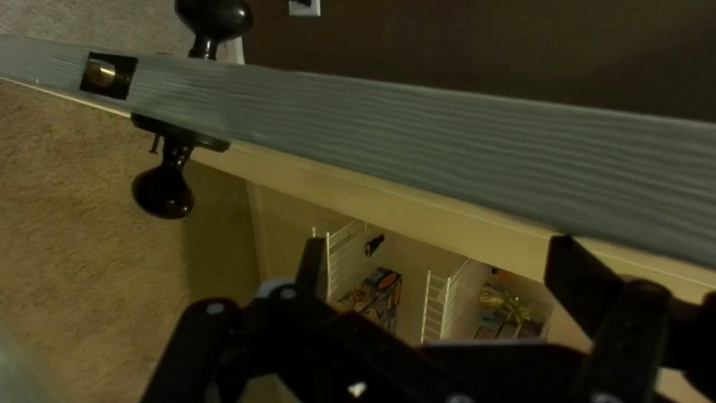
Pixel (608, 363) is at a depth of 0.079 meters.
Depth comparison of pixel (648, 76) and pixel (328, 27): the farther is pixel (328, 27).
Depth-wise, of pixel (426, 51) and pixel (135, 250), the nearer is pixel (426, 51).
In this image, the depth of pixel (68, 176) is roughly 1.093 meters.
